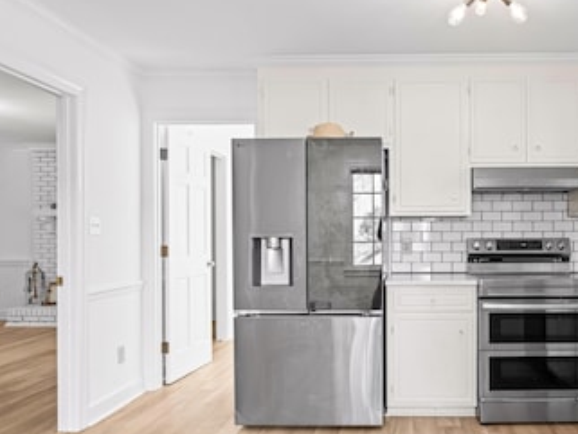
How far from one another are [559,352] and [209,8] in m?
2.96

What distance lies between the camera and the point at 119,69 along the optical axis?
4.74m

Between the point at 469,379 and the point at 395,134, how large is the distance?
1.77m

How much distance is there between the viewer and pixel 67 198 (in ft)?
13.6

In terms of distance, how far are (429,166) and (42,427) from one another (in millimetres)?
3089

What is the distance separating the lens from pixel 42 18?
3.85 meters

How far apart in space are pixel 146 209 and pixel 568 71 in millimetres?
3340

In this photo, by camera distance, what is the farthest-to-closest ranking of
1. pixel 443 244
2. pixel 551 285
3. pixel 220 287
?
pixel 220 287
pixel 443 244
pixel 551 285

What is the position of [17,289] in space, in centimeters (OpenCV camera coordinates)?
(-383, 106, 957)

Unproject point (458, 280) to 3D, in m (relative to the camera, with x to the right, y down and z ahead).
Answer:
(1.15, 0.43, 3.96)

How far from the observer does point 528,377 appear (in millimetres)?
3652

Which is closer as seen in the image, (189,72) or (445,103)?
(445,103)

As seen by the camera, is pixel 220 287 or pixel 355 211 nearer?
pixel 355 211

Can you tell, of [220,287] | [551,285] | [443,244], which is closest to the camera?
[551,285]

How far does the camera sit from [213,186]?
299 inches

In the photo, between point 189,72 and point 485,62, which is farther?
point 189,72

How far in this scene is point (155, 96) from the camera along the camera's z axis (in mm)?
5062

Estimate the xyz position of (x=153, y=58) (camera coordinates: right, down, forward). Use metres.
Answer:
(-0.94, -1.15, 4.72)

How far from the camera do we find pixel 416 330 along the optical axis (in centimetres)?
389

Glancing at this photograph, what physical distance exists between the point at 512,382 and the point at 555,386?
28 cm

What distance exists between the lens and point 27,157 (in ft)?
31.8

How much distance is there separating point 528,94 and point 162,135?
113 inches

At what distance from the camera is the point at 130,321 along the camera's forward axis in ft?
15.7
